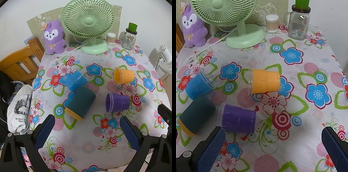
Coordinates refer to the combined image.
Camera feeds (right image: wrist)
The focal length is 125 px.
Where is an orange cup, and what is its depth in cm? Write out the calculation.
Pixel: (266, 81)
Edge pixels: (251, 81), (280, 81)
Apparent span = 280 - 251 = 29 px
True span ≈ 7.3 cm
Depth = focal length * true span / apparent span = 125 * 7.3 / 29 = 31.5 cm
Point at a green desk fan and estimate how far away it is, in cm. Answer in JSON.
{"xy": [233, 13], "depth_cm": 29.9}
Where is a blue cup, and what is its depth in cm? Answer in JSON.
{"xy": [199, 86], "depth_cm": 30.5}
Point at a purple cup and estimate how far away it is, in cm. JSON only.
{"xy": [238, 119], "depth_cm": 25.2}
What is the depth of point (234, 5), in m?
0.273
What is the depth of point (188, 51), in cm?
47.9
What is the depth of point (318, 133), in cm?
28.9
